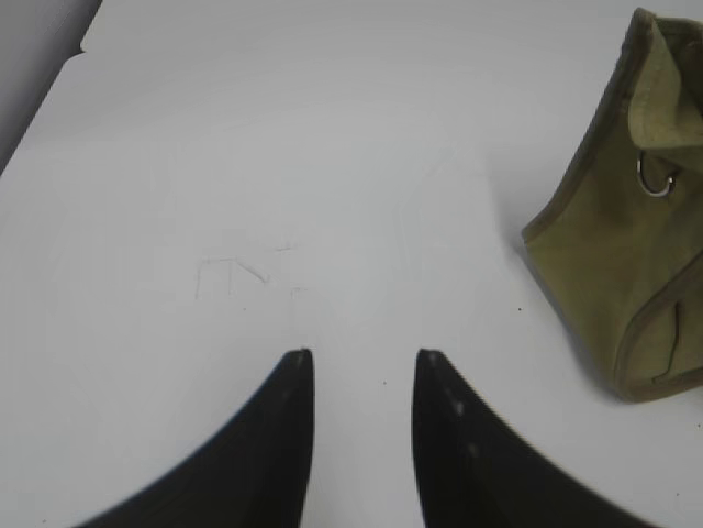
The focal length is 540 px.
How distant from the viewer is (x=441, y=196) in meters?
0.359

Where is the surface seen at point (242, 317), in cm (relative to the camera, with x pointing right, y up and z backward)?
(-6.0, -3.9, -29.9)

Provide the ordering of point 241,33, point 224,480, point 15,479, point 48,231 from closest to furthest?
point 224,480, point 15,479, point 48,231, point 241,33

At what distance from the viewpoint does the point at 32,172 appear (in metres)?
0.376

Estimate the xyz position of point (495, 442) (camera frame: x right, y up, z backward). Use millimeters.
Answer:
(22, -29, -81)

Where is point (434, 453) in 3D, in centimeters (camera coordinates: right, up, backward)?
(1.5, -3.6, -9.5)

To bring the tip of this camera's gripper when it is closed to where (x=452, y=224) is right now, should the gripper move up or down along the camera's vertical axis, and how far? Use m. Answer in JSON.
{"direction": "up", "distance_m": 0.049}

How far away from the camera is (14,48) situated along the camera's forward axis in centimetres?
42.4

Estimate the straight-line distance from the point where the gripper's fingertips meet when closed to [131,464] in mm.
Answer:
173

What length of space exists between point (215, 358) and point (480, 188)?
0.659 ft

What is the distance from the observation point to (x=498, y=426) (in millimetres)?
87

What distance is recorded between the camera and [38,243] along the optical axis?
0.332 meters

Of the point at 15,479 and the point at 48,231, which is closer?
the point at 15,479

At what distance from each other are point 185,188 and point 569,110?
28.6 cm

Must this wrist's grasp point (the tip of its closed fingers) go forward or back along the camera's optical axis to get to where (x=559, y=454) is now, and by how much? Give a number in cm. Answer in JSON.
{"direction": "forward", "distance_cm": 12.4}

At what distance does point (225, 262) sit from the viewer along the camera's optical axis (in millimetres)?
324

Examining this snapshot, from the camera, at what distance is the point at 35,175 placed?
37.4 centimetres

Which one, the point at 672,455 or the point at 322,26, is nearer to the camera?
the point at 672,455

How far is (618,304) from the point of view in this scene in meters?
0.246

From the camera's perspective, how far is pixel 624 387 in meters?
0.245

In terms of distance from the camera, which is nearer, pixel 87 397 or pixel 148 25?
pixel 87 397

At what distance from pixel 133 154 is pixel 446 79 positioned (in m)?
0.250

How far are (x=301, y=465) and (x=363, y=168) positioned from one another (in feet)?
0.968

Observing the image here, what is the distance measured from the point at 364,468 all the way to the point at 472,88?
12.17 inches

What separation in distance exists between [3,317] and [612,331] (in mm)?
312

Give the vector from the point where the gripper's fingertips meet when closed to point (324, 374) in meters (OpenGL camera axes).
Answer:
(-0.016, -0.030, -0.156)

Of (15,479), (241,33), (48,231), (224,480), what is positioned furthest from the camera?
(241,33)
